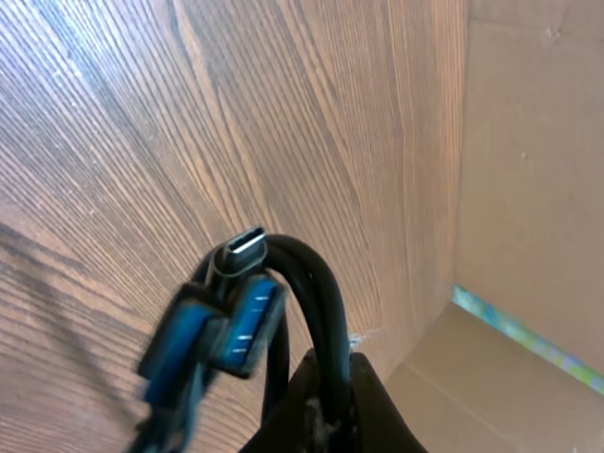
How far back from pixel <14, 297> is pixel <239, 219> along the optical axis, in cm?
About 10.9 centimeters.
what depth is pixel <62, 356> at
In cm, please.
About 35.5 centimeters.
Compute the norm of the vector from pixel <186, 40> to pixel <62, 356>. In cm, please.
About 27.1 centimeters.
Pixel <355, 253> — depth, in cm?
About 60.3 centimeters.
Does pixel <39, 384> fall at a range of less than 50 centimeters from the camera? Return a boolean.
True
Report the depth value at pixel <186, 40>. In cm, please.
About 30.4 centimeters.
